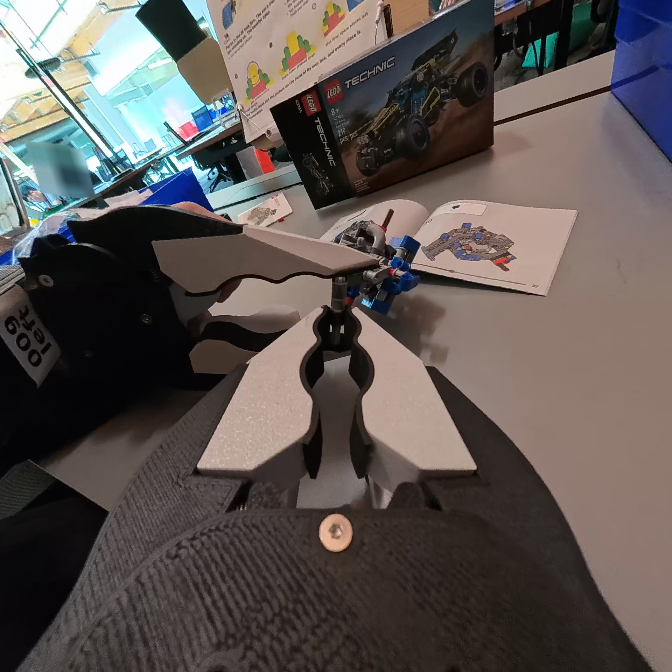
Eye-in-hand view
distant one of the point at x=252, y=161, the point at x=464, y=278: the point at x=252, y=161
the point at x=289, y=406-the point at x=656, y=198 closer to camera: the point at x=289, y=406
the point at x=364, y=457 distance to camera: 7.5cm
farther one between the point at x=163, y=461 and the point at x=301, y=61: the point at x=301, y=61
